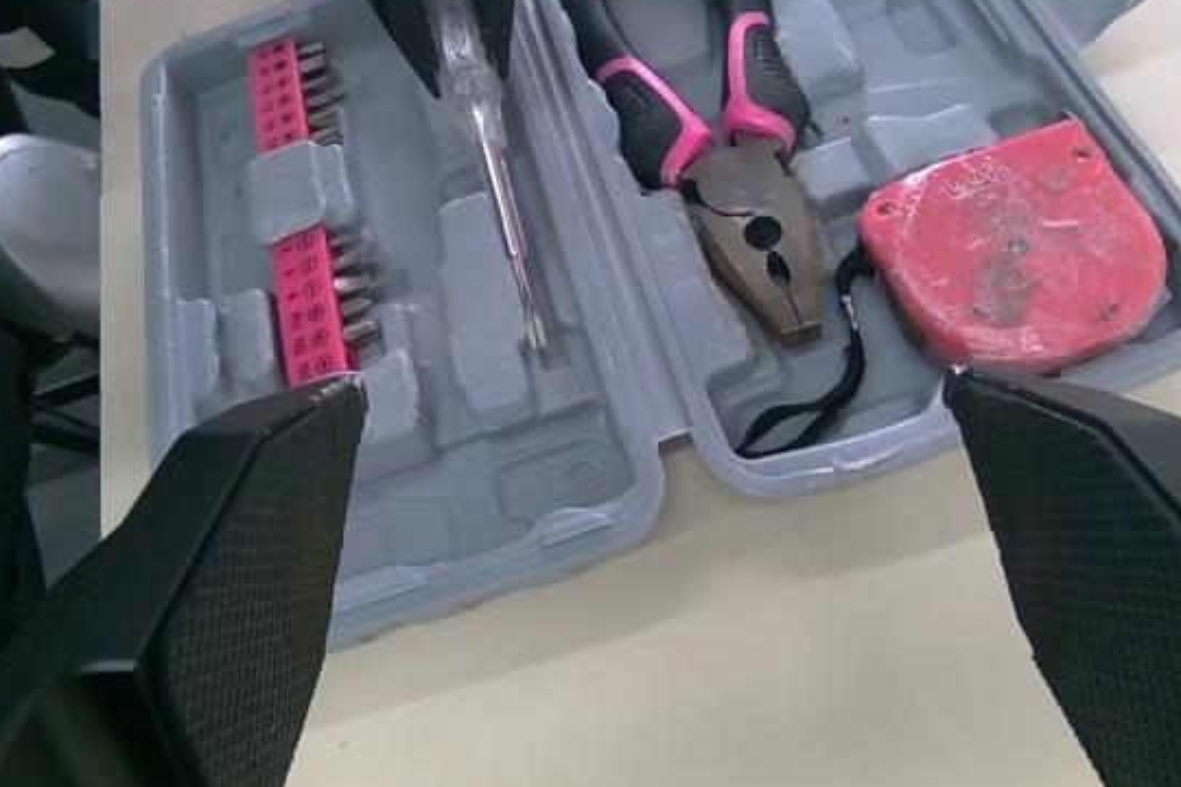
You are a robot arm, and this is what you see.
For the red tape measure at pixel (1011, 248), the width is 5.7cm.
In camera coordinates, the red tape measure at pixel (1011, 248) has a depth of 18.8cm.
